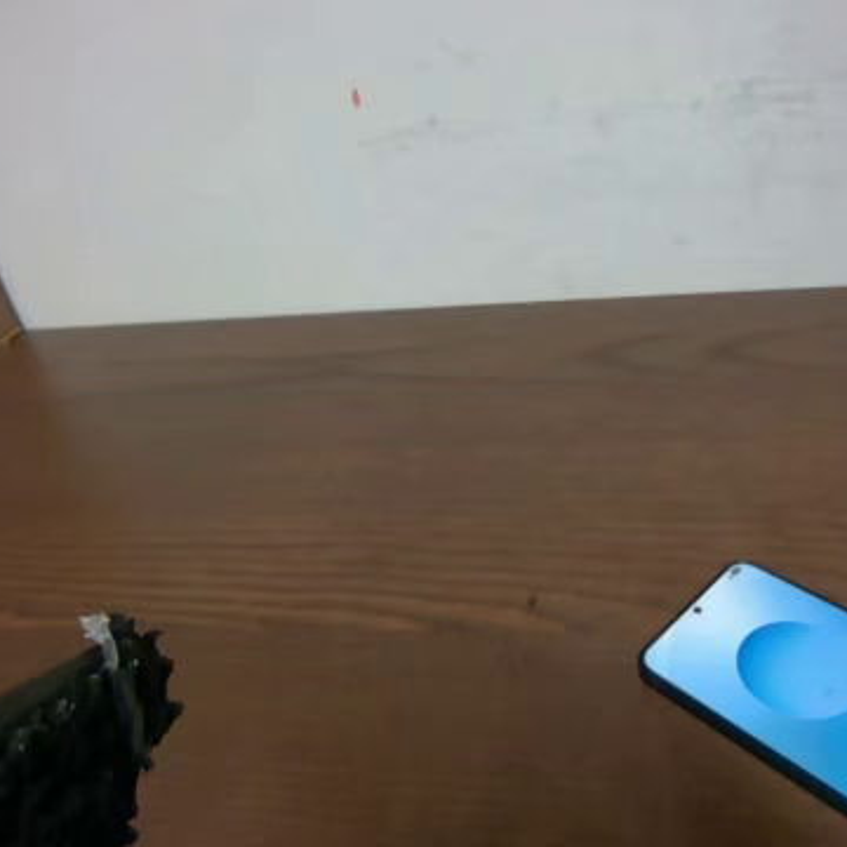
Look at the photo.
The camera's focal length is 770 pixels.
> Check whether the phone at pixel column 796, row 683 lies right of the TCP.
Yes.
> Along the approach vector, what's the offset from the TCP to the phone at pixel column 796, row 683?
About 136 mm.
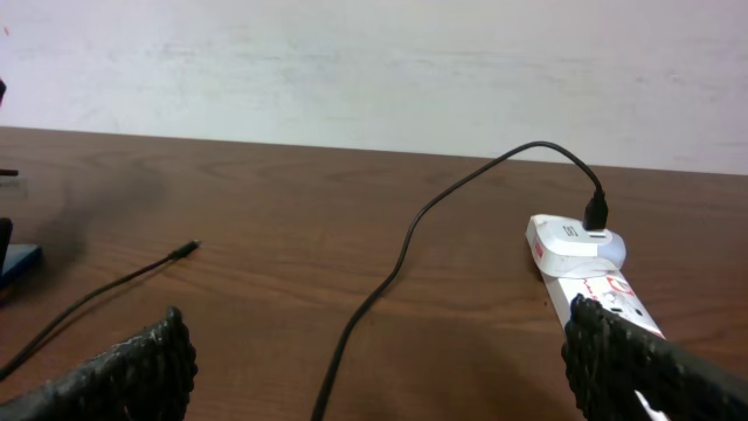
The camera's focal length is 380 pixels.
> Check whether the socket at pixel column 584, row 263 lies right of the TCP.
Yes.
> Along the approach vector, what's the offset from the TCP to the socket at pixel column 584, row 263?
About 195 mm.
